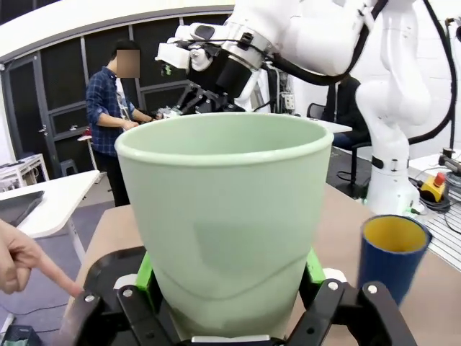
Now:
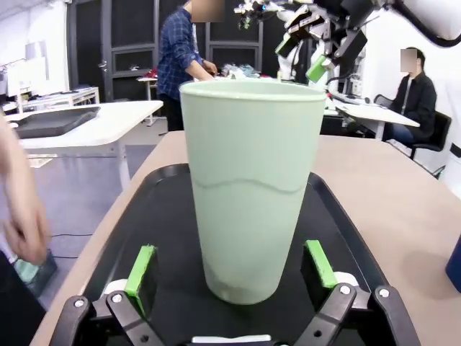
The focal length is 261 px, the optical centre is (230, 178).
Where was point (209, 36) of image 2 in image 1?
[138, 83]
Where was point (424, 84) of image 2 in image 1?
[352, 86]
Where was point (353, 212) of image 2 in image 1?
hidden
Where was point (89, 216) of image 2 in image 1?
[59, 287]
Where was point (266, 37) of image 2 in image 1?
hidden
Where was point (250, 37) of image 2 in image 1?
[177, 78]
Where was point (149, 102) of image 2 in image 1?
[88, 174]
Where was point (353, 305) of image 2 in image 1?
on the gripper
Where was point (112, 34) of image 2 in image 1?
[46, 97]
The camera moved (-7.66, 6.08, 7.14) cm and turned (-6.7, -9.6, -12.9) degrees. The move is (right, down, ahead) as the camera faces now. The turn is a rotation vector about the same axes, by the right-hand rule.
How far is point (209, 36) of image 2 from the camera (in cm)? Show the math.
In image 1: (138, 83)
Lens distortion: too large to triangulate
Depth ≈ 406.3 cm
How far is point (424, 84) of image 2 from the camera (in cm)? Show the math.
In image 1: (352, 86)
Lens distortion: too large to triangulate
Depth ≈ 177.2 cm
